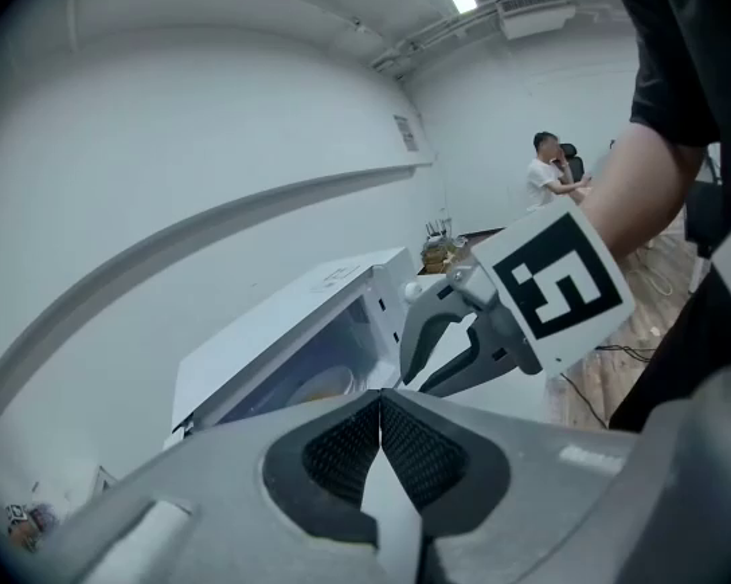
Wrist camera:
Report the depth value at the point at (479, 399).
Roughly 0.30 m.
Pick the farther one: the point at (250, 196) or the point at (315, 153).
The point at (315, 153), by depth.
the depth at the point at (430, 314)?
I'd say 0.17 m.
